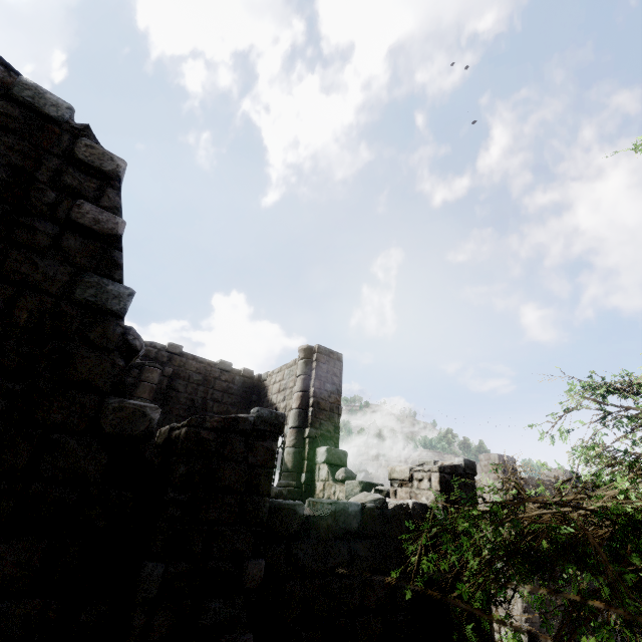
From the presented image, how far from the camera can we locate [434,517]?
20.1 feet

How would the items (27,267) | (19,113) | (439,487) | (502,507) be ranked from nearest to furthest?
1. (502,507)
2. (27,267)
3. (19,113)
4. (439,487)

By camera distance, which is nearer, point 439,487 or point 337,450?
point 439,487

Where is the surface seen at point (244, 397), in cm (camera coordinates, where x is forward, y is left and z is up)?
(1478, 353, -353)

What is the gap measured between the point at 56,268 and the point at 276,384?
10592 millimetres

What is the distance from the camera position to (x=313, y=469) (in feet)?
32.5

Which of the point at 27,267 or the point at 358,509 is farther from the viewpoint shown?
the point at 358,509

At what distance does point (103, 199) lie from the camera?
4551 millimetres

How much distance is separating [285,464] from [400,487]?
4.42 m

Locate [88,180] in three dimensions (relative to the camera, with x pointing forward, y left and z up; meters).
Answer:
(4.51, 3.26, 1.98)

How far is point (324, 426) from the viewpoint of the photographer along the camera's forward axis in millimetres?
10828

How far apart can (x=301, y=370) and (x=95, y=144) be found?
8646 millimetres

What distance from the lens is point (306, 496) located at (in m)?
9.57

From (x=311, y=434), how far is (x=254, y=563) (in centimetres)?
660

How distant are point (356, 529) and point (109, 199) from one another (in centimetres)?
632

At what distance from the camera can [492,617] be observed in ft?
1.54

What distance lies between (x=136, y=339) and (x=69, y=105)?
141 inches

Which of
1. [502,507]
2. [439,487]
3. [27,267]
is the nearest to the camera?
[502,507]

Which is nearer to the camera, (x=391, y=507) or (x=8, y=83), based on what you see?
(x=8, y=83)

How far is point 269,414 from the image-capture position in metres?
4.57

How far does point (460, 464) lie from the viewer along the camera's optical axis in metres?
6.88

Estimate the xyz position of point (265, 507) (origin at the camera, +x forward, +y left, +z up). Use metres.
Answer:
(4.15, 0.72, -2.41)

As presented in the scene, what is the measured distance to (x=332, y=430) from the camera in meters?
11.0
